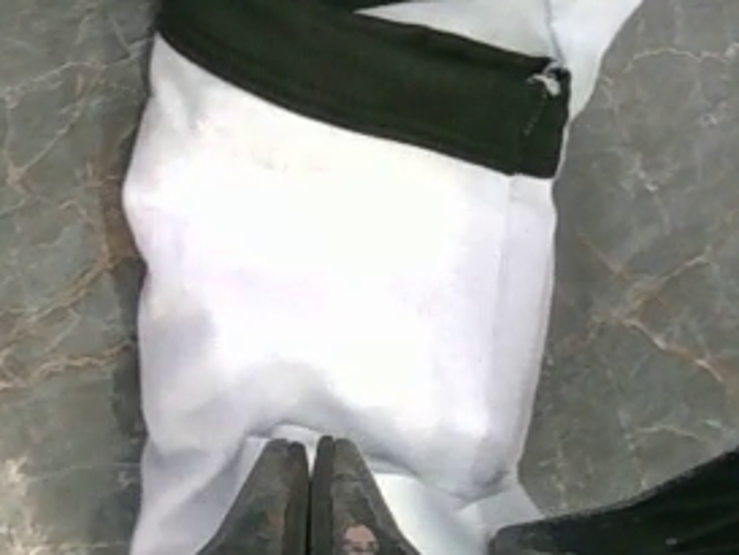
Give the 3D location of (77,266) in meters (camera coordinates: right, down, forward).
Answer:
(-0.057, -0.002, 0.224)

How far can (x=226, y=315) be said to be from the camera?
226 millimetres

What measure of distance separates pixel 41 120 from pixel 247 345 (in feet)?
0.19

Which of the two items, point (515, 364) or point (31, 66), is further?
point (515, 364)

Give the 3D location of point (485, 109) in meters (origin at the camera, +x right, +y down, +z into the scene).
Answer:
(0.023, -0.034, 0.242)

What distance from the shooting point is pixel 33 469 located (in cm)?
21.8

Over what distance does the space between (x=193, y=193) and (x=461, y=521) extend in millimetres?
89

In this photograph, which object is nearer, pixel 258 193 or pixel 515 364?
pixel 258 193

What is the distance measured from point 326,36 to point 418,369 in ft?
0.23

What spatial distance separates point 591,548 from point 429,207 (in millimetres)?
77

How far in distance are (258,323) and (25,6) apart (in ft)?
0.24

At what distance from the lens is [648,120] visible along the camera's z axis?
311mm

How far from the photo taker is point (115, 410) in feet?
0.75

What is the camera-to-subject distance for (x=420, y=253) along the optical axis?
0.24 m

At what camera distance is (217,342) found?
0.23 meters

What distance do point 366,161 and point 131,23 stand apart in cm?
5.4

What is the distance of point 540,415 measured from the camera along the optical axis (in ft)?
0.94

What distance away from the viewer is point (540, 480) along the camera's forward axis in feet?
0.94

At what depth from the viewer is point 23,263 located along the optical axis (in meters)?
0.22

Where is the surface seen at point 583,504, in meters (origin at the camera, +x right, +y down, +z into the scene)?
(0.054, 0.058, 0.296)
